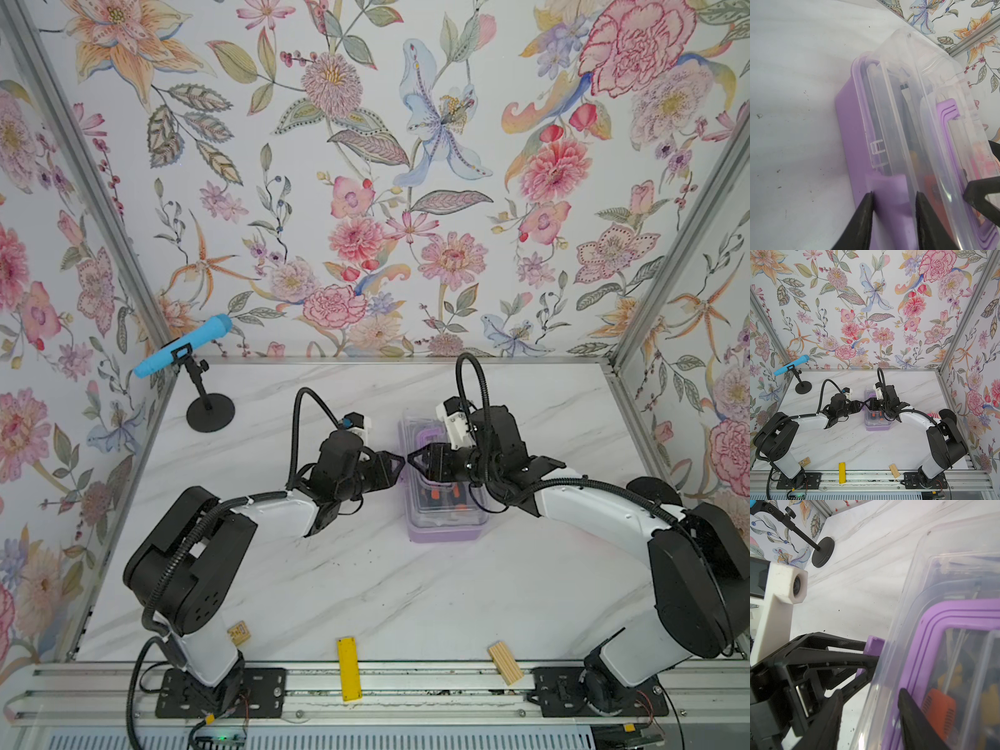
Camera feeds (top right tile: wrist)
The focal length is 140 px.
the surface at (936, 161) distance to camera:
10 cm
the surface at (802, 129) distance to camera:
17 cm
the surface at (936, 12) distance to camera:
43 cm
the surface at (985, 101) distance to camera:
53 cm
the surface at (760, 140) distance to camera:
15 cm
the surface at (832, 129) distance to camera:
19 cm
